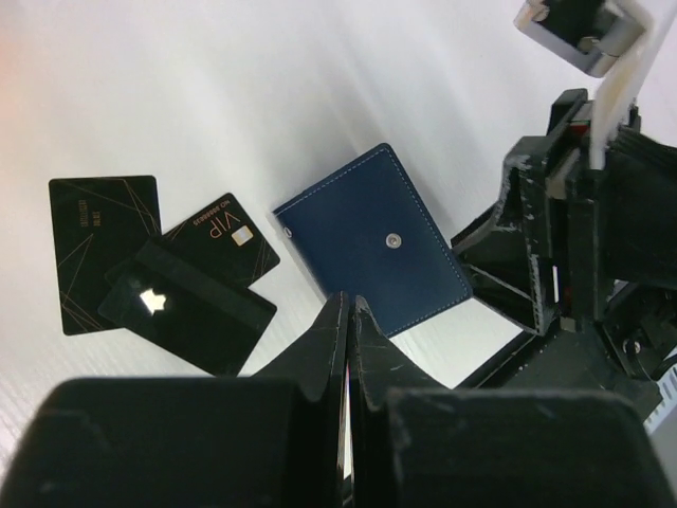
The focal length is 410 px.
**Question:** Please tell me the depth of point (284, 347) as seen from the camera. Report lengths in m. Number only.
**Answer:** 0.257

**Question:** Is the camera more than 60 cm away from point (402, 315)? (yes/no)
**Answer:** No

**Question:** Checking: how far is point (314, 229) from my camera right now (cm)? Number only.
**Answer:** 24.5

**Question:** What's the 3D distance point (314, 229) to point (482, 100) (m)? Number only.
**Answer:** 0.183

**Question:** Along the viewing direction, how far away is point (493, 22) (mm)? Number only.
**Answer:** 333

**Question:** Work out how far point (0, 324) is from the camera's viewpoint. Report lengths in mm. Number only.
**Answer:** 209

